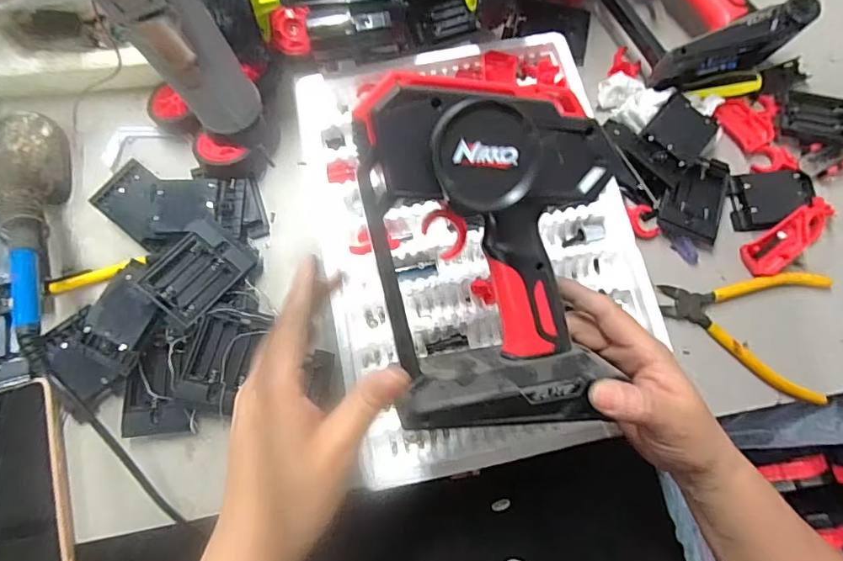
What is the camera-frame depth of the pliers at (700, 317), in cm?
41.5
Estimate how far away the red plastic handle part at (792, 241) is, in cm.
43.1
